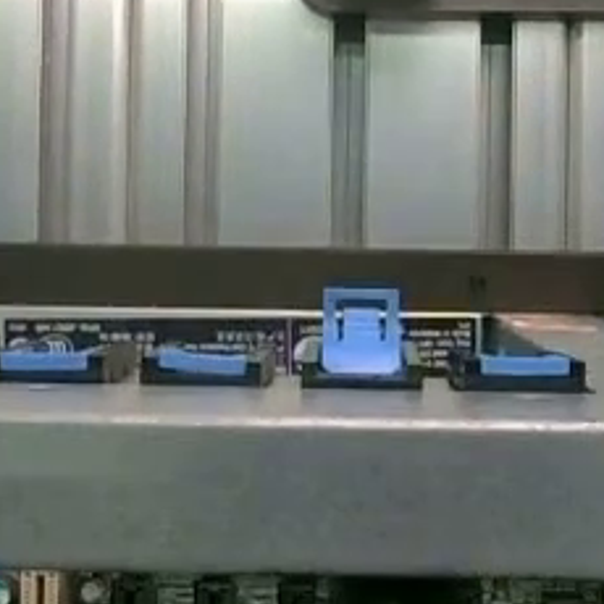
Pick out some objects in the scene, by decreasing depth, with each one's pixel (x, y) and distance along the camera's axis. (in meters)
blue plastic clip: [361, 334]; 0.143 m
blue plastic clip: [177, 361]; 0.133 m
blue plastic clip: [495, 366]; 0.131 m

